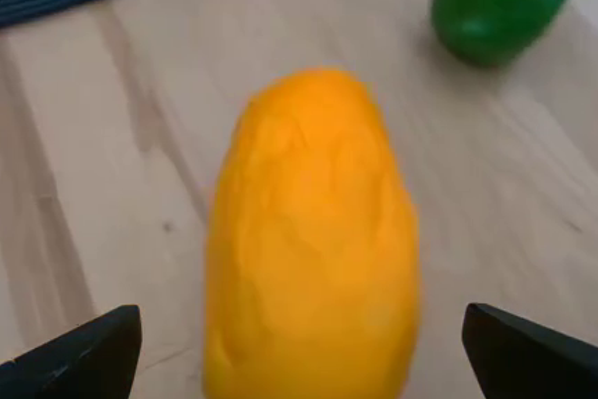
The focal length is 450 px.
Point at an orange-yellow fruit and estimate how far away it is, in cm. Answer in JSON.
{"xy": [313, 269], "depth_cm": 9.8}
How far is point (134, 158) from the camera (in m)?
0.17
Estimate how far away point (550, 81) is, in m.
0.19
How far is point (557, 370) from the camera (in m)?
0.08
